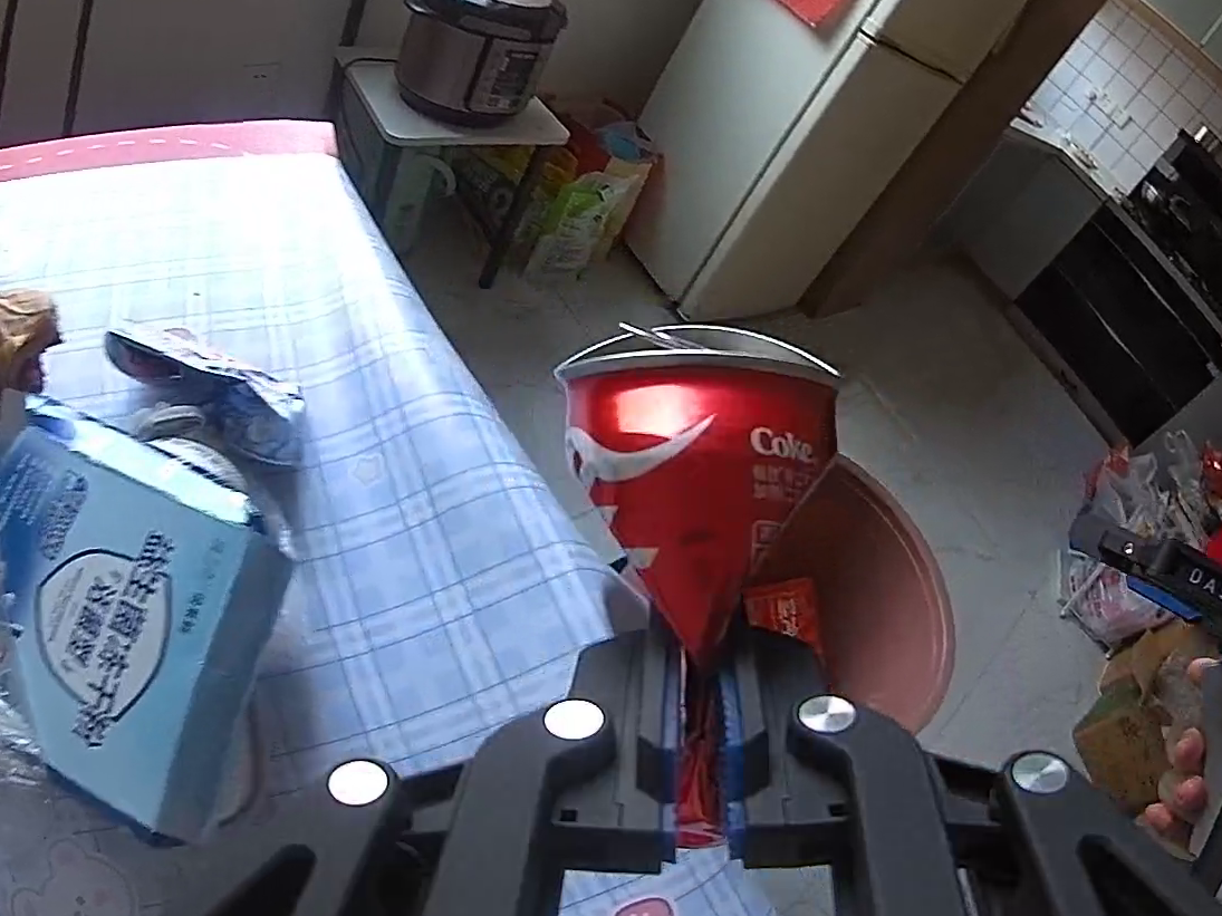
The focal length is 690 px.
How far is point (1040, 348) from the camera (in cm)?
294.0
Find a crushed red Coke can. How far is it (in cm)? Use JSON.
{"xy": [699, 433], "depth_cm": 9.7}
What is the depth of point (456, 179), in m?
1.545
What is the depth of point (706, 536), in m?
0.095
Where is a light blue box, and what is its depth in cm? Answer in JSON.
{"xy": [146, 579], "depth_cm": 17.4}
